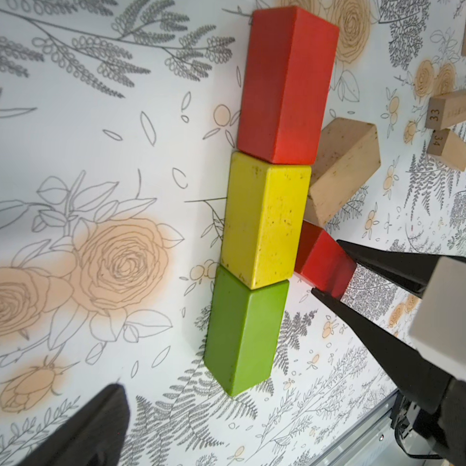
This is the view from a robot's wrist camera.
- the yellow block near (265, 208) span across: 3.9 centimetres
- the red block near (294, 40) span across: 4.0 centimetres
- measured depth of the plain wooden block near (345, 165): 18.2 centimetres
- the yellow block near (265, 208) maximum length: 5.8 centimetres
